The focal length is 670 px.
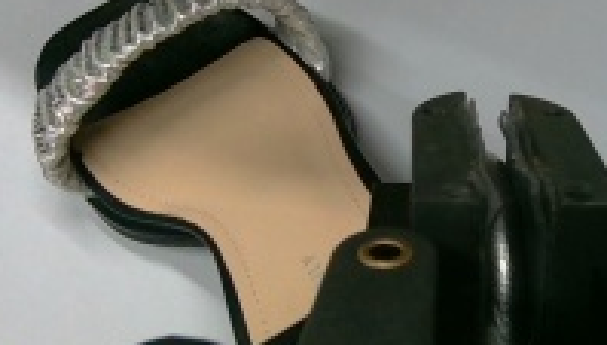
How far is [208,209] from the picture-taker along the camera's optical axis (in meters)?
0.20

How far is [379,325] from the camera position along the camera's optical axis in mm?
64

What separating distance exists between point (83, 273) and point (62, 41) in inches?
3.64

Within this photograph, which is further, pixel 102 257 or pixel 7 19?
pixel 7 19

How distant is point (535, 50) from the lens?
22.2cm

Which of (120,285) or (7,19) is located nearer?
(120,285)

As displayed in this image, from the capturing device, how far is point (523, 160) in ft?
0.29

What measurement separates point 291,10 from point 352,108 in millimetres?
40

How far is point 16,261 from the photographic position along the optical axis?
25.0 centimetres

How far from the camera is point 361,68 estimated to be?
24.3 cm

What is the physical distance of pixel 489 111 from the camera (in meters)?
0.22

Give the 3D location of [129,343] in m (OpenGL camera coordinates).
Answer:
(-0.051, -0.051, -0.220)

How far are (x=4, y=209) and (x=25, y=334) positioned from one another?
52 millimetres

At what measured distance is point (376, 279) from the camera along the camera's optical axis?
7.1cm

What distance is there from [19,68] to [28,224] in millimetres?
79

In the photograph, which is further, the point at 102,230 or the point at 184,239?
the point at 102,230

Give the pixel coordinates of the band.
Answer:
(157, 16)

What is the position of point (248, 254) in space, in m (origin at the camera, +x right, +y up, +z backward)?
(-0.014, -0.022, -0.191)
